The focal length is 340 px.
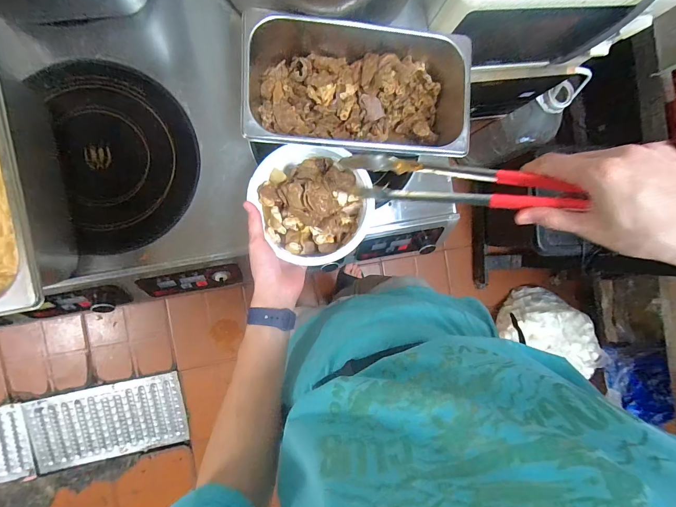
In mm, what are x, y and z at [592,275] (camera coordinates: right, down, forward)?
(1077, 93, 1441)

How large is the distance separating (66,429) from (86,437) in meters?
0.081

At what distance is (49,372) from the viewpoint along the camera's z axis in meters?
1.290

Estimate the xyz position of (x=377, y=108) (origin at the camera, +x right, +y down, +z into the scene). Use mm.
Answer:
(62, -226, 530)

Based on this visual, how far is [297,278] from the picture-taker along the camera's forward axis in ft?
1.497

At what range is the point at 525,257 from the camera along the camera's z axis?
1458mm

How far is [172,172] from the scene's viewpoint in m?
0.517

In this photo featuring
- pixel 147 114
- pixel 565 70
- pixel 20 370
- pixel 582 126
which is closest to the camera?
pixel 147 114

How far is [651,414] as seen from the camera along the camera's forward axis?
130.8 cm

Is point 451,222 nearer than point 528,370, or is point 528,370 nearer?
point 528,370

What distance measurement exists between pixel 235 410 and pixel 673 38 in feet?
6.705

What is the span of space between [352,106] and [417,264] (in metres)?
1.061

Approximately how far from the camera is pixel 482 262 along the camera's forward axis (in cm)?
146.6

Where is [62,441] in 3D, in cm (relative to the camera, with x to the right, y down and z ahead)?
(-112.1, 76.6, 133.9)

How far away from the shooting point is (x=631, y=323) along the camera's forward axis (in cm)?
139.0

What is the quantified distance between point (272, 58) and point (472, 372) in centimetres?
50.6

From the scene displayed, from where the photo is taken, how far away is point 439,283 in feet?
4.937

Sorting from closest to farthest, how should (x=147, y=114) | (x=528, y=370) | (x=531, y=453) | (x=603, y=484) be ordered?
(x=603, y=484) → (x=531, y=453) → (x=528, y=370) → (x=147, y=114)

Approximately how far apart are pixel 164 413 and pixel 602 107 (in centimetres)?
219.3

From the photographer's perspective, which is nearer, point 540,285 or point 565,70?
point 565,70

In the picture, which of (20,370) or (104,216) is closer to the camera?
(104,216)

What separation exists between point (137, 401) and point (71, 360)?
0.990ft

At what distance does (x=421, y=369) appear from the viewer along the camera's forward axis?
30.7 cm
